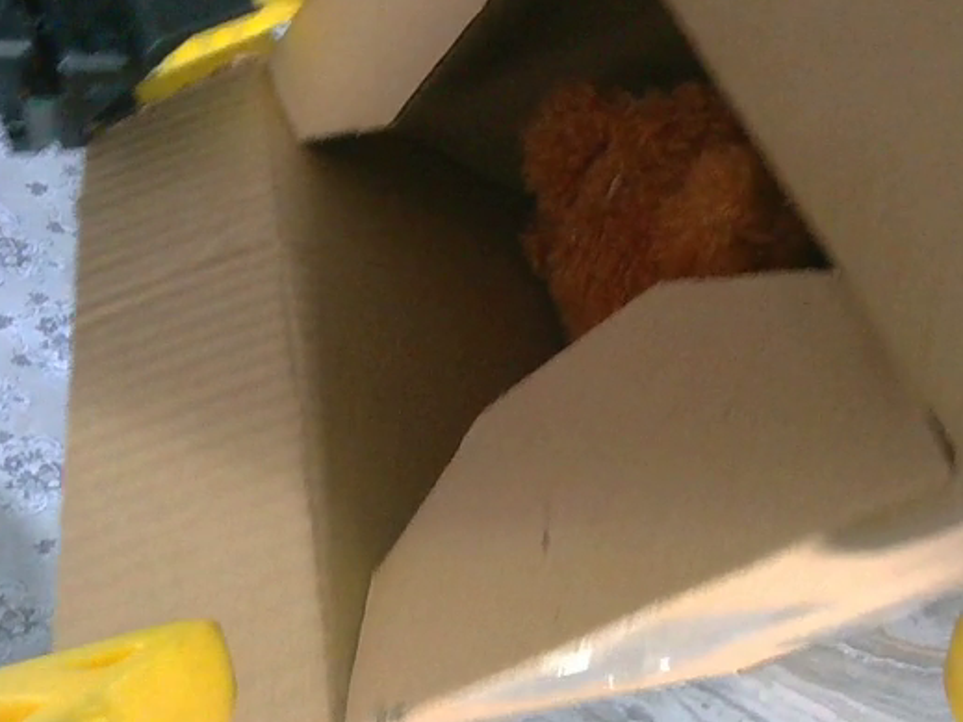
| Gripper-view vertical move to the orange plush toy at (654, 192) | up |
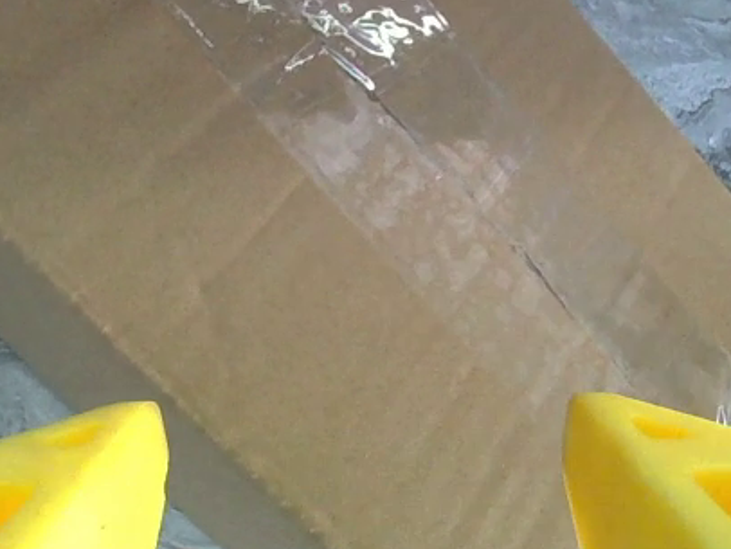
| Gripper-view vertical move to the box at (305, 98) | up |
